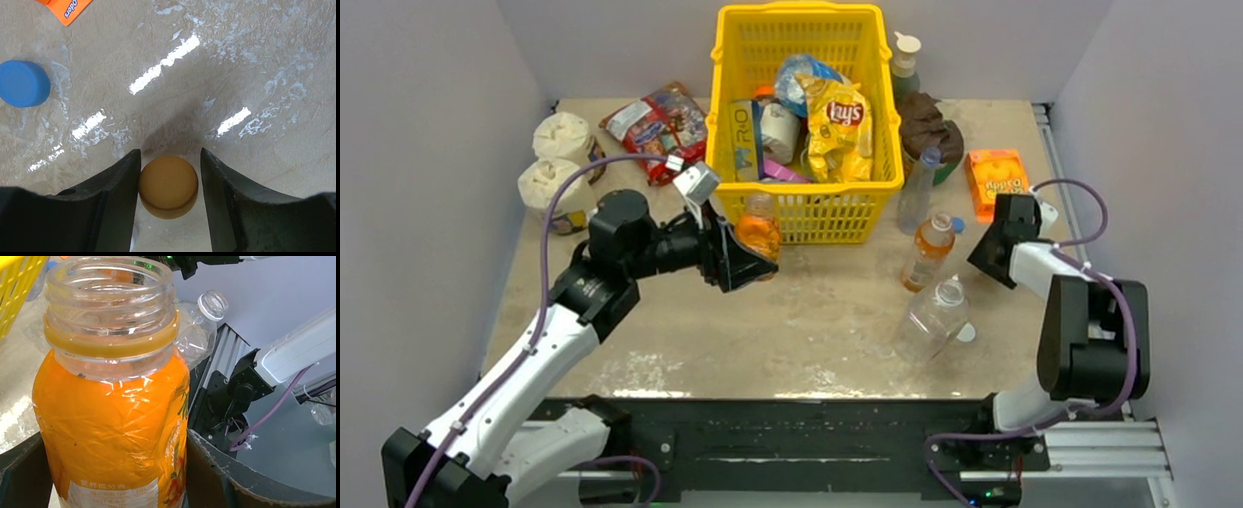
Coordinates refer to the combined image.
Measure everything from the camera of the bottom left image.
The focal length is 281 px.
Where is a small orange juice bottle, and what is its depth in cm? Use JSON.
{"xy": [109, 413], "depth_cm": 8.0}
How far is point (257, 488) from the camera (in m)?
0.074
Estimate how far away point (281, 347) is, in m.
0.441
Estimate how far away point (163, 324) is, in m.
0.079
